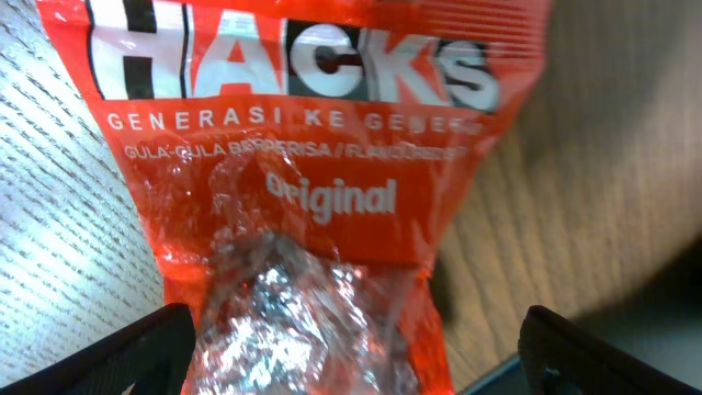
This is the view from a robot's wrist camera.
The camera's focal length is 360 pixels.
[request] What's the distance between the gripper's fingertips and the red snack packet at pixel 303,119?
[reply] 2.2 in
